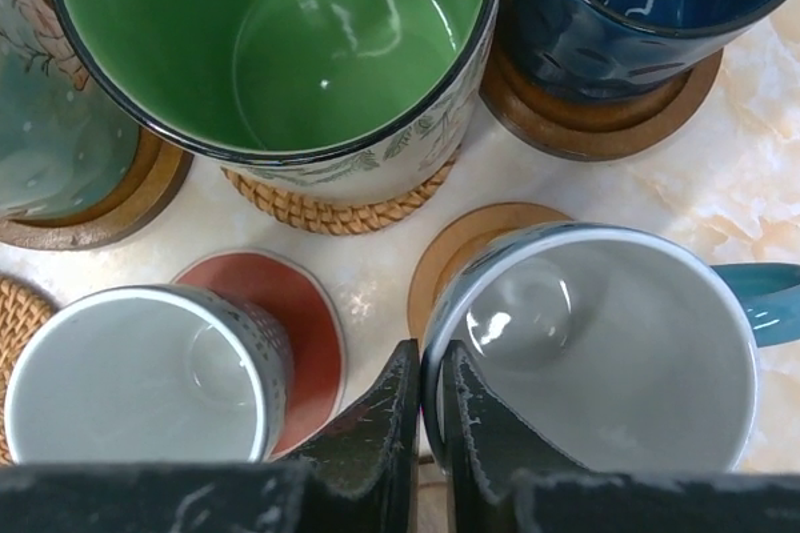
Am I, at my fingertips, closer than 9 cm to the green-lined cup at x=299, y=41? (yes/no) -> no
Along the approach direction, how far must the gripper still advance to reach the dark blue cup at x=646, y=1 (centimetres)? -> 15.4
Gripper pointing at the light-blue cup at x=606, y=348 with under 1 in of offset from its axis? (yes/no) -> no
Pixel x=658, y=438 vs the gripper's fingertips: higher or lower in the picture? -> lower
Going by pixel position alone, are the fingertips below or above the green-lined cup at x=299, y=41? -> below
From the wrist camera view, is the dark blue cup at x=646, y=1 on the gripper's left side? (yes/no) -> no
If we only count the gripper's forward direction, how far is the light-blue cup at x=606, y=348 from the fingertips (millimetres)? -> 21
